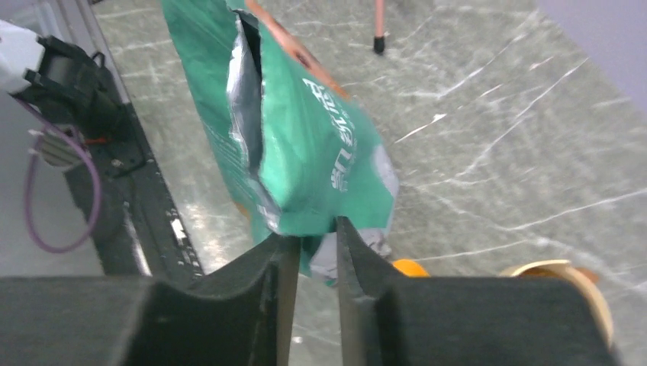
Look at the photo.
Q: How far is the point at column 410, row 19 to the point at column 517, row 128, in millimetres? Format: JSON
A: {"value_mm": 263}
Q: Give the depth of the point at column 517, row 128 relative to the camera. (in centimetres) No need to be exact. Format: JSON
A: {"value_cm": 51}
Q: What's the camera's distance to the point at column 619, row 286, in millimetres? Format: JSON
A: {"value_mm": 441}
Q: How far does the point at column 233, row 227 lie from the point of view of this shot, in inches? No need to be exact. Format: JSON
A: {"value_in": 19}
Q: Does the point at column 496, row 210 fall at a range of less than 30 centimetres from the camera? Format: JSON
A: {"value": false}
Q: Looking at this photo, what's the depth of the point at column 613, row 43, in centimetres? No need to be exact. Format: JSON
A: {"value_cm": 52}
